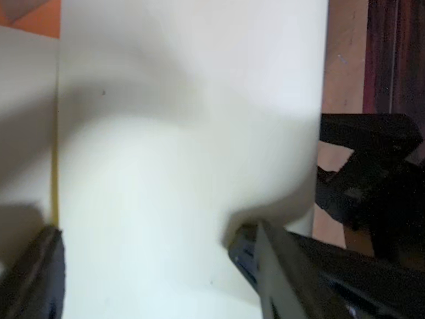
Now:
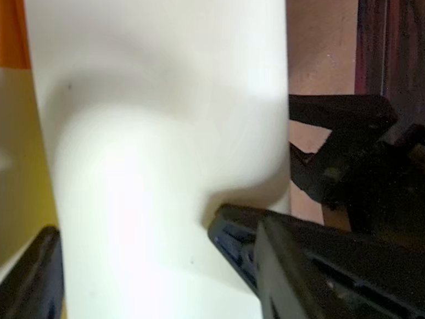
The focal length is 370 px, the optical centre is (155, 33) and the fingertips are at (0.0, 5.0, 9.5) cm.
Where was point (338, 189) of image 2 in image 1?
[360, 210]
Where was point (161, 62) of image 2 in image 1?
[192, 79]
